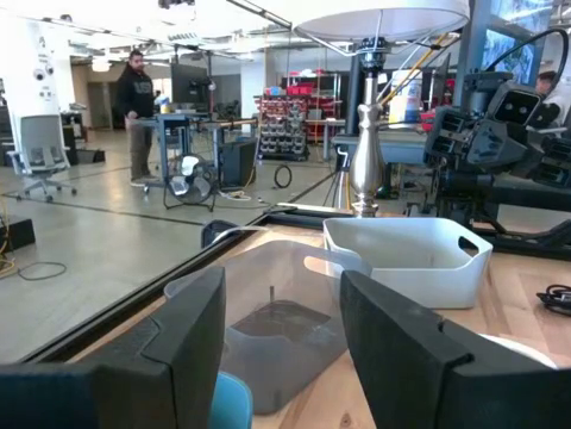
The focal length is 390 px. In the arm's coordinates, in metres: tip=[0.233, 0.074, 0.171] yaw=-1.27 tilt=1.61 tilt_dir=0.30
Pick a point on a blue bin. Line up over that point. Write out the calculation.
Blue bin: pixel (233, 399)
Where the gripper would land: below the picture
Offset right in the picture ≈ -0.024 m
Offset up in the picture ≈ 0.086 m
Picture right, in the arm's axes = (cos(yaw), sin(yaw)) = (cos(-1.27), sin(-1.27)) = (0.296, -0.955)
Picture up, in the arm's axes = (-sin(yaw), cos(yaw)) = (0.955, 0.296)
Move = offset right * picture right + offset up * picture up = -0.024 * (0.296, -0.955) + 0.086 * (0.955, 0.296) = (0.075, 0.048) m
New position = tip + move = (0.233, 0.074) + (0.075, 0.048) = (0.308, 0.122) m
Length of the move = sqrt(0.075^2 + 0.048^2) = 0.089 m
Lined up before the move (within 0.02 m)? 0.089 >= 0.02, so no
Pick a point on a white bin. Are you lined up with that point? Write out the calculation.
White bin: pixel (415, 256)
Where the gripper would land: below the picture
Offset right in the picture ≈ 0.196 m
Offset up in the picture ≈ 0.353 m
Picture right, in the arm's axes = (cos(yaw), sin(yaw)) = (cos(-1.27), sin(-1.27)) = (0.296, -0.955)
Picture up, in the arm's axes = (-sin(yaw), cos(yaw)) = (0.955, 0.296)
Move = offset right * picture right + offset up * picture up = 0.196 * (0.296, -0.955) + 0.353 * (0.955, 0.296) = (0.395, -0.083) m
New position = tip + move = (0.233, 0.074) + (0.395, -0.083) = (0.628, -0.009) m
Length of the move = sqrt(0.395^2 + (-0.083)^2) = 0.404 m
Lined up (within 0.02 m)? 0.404 >= 0.02, so no
